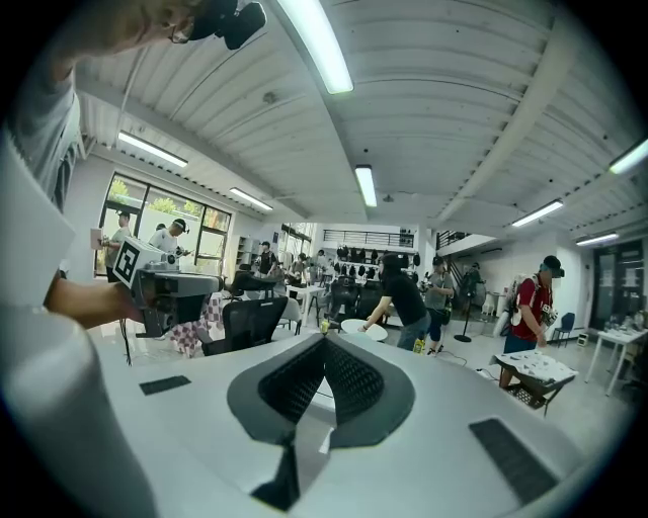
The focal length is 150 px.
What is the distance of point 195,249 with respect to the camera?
3.542m

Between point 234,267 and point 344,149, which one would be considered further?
point 234,267

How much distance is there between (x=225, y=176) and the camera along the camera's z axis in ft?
8.850

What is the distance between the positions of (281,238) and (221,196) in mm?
2208

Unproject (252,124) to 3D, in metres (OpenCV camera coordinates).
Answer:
(-0.904, -1.666, 1.431)

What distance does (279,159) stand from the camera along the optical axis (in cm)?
215.6

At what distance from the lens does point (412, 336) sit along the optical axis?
1246 millimetres

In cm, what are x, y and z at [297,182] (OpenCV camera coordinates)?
(-58.0, -155.5, 288.6)

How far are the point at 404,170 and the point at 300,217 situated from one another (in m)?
3.162

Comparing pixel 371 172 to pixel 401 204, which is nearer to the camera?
pixel 371 172

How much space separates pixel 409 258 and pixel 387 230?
145.0cm

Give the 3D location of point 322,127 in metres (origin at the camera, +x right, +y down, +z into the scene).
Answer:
(-0.041, -1.559, 1.493)

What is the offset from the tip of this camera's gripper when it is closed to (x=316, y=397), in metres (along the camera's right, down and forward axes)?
(-0.029, 0.465, 0.359)

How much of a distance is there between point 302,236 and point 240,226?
2.041 metres

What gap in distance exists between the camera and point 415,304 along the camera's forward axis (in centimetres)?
125.0

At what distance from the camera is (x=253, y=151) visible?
1.952 metres

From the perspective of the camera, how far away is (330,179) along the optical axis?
8.708ft

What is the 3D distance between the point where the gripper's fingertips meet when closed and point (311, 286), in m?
3.275

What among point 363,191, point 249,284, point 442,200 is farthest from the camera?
point 442,200

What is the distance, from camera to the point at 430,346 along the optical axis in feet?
6.716

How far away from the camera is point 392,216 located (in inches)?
153.46

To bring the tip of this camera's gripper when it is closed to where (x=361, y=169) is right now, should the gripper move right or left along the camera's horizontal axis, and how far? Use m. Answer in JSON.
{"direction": "right", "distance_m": 0.453}

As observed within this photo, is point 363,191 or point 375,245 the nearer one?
point 363,191

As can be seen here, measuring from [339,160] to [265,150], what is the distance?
3.688 feet

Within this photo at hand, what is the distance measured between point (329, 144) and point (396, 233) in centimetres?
350.2

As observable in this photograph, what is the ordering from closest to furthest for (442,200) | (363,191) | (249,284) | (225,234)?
1. (249,284)
2. (363,191)
3. (442,200)
4. (225,234)

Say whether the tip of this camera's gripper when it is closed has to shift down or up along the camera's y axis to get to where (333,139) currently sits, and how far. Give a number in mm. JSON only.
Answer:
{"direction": "up", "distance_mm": 1365}
